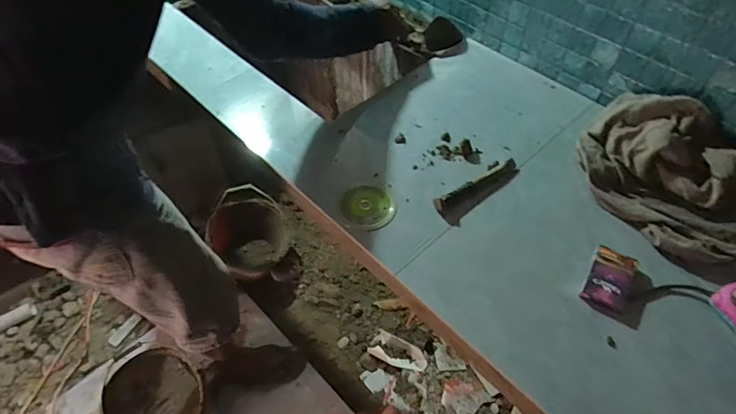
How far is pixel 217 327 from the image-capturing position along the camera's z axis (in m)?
1.042

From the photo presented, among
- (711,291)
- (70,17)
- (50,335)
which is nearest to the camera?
(70,17)

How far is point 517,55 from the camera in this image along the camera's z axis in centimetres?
104.7

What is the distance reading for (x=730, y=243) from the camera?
70.8 centimetres

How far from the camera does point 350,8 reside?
3.101ft

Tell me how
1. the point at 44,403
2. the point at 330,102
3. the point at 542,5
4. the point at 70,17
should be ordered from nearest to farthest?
1. the point at 70,17
2. the point at 542,5
3. the point at 44,403
4. the point at 330,102

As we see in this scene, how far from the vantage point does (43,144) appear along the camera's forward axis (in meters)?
0.625

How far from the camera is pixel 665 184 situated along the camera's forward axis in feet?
2.553

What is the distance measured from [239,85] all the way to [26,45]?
1.607 feet

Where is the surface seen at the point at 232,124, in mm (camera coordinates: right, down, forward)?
(-285, -173, 961)

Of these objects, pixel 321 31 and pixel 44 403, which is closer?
pixel 321 31

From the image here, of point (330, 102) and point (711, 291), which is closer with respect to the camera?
point (711, 291)

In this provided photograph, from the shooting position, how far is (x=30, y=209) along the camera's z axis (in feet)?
2.155

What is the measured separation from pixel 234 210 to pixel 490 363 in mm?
1254

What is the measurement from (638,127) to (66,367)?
1.743 m

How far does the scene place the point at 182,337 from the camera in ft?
3.323

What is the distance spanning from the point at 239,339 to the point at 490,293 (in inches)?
40.86

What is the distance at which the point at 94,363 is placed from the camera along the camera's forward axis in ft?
4.931

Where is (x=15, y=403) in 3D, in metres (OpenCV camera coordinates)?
(-1.089, 0.607, 1.412)

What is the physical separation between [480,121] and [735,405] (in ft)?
1.940

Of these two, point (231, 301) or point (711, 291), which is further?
point (231, 301)

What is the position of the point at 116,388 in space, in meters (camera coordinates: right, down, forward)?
(-0.670, 0.482, 1.217)

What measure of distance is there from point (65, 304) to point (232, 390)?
0.773 meters
